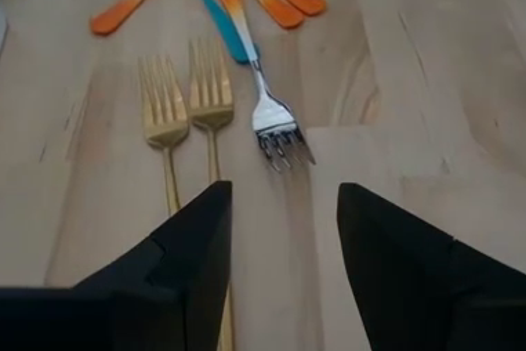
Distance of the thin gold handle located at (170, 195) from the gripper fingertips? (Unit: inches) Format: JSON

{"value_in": 5.8}

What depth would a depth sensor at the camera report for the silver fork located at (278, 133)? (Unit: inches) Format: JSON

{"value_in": 10.2}

